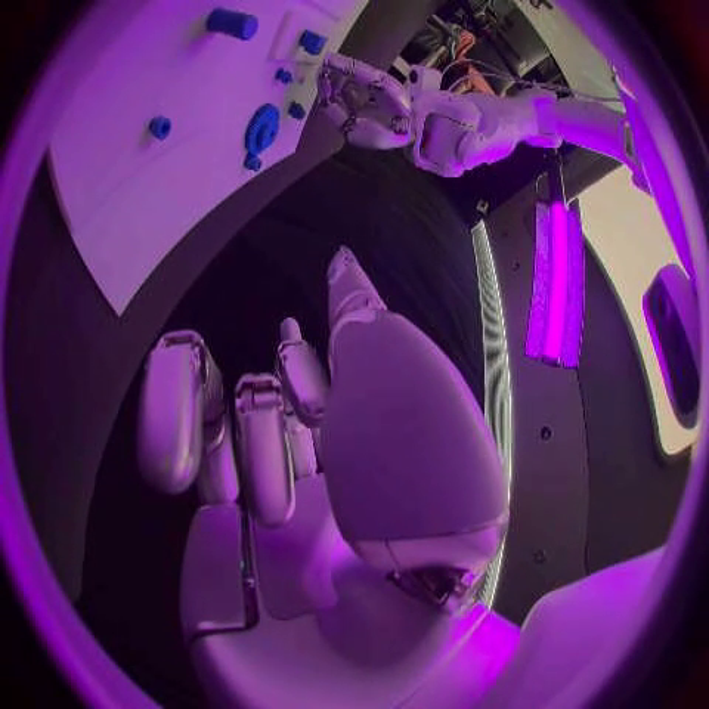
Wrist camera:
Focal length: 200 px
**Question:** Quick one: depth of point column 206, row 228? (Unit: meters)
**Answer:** About 0.223 m.

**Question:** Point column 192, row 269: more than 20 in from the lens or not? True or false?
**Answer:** false

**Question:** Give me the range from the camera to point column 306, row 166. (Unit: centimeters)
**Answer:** It's roughly 44.9 cm from the lens.

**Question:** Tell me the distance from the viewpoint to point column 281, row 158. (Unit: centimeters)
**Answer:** Close to 29.8 cm.

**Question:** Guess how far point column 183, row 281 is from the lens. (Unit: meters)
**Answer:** About 0.238 m from the camera.

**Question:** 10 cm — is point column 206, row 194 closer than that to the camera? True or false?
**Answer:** false

